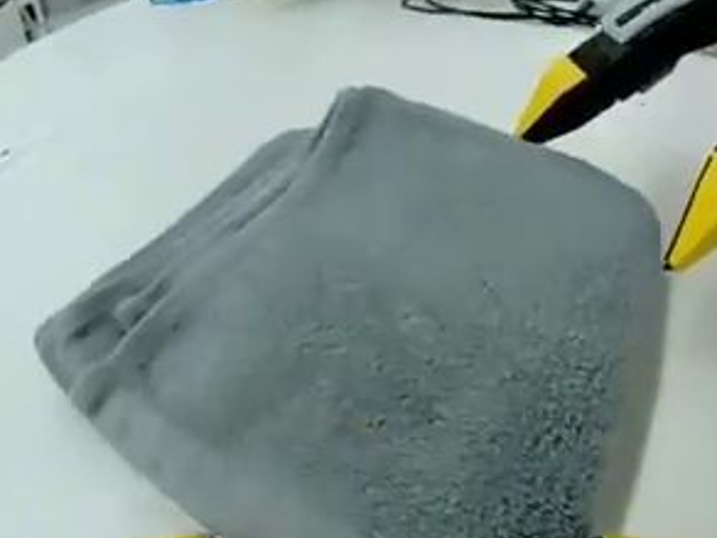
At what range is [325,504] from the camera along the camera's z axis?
0.11m

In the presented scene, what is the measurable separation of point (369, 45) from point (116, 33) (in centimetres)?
48.3

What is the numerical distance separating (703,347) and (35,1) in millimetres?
2941

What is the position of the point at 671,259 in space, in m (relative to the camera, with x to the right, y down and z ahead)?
(0.112, -0.005, 0.163)

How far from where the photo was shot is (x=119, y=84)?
47.1cm

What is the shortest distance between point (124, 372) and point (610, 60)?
0.765 ft

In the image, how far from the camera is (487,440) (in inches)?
4.50

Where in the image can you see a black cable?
[507,1]

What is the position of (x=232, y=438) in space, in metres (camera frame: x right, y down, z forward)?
(-0.032, 0.041, 0.121)

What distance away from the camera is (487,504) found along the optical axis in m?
0.10

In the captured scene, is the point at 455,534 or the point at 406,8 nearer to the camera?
the point at 455,534

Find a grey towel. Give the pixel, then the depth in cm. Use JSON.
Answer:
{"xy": [384, 337], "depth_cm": 14.0}

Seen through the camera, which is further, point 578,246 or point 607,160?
point 607,160

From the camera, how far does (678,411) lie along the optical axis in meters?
0.15

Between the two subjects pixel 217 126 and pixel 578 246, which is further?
pixel 217 126

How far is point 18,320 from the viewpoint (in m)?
0.22

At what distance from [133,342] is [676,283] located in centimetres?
21.6

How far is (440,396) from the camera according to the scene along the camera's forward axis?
0.12m

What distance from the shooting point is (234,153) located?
0.32 meters
